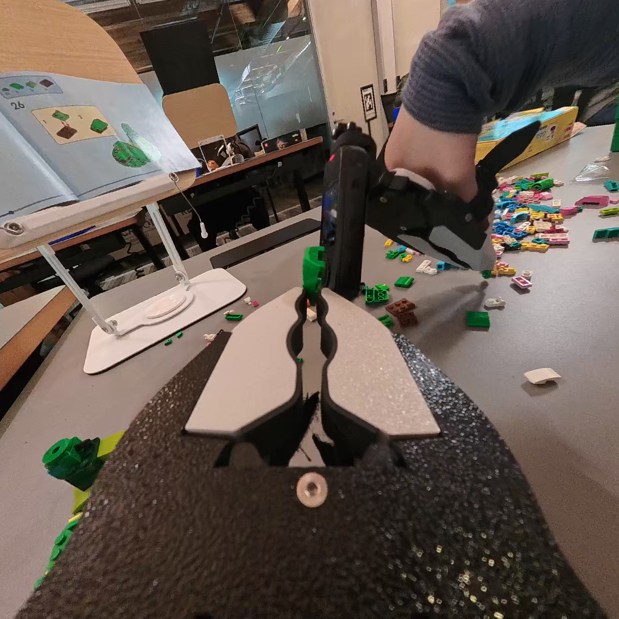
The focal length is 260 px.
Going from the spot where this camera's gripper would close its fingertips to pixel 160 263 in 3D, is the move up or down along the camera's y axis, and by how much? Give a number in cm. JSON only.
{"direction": "up", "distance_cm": 31.8}

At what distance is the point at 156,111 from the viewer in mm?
384

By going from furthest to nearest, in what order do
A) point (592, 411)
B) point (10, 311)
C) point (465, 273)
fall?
point (10, 311) > point (465, 273) > point (592, 411)

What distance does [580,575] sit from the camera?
0.101 metres

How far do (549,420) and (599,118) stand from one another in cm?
201.9

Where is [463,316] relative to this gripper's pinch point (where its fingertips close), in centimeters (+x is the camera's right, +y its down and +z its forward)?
(13.7, 1.6, 8.8)

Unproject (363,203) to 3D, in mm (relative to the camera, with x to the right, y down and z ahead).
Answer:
(40, -79, 193)

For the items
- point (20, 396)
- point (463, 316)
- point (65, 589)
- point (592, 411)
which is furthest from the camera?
point (20, 396)

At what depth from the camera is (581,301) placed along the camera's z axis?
21.1 cm

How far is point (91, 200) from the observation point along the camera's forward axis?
284 millimetres

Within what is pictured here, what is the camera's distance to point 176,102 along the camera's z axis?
1.297 meters

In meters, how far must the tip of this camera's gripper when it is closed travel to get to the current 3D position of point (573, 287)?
0.242

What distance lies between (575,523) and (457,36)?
0.826 ft

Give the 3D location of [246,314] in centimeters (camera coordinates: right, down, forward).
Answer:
(-8.1, 0.6, 33.6)

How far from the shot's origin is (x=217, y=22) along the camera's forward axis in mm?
2869

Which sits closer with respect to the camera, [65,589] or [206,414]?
[65,589]

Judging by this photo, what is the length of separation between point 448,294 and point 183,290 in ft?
1.294

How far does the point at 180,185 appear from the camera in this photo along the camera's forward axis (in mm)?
392

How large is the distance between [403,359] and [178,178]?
41.4 cm

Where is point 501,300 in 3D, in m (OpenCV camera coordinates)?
(0.168, -0.008, 0.228)

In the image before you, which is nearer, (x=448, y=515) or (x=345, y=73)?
(x=448, y=515)

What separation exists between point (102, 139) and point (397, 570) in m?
0.449

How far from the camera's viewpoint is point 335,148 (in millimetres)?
191

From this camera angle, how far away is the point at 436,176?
19.3cm

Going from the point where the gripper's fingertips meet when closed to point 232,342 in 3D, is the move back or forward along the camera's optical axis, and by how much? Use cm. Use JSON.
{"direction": "back", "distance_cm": 5.3}

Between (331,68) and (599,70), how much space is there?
4.528 m

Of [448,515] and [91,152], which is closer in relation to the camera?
[448,515]
